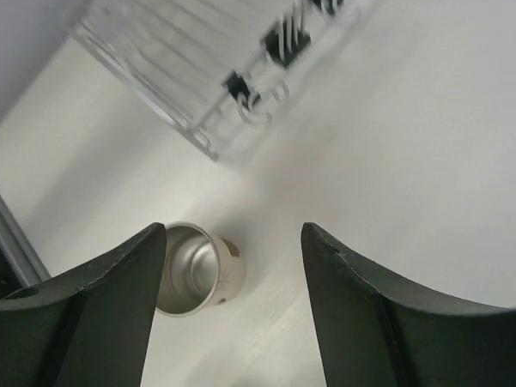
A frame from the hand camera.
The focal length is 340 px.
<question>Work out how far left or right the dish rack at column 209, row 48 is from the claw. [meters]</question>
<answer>left: 0.036 m</answer>
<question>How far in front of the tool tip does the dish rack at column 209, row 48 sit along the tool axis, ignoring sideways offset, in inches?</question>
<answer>around 13.3 in</answer>
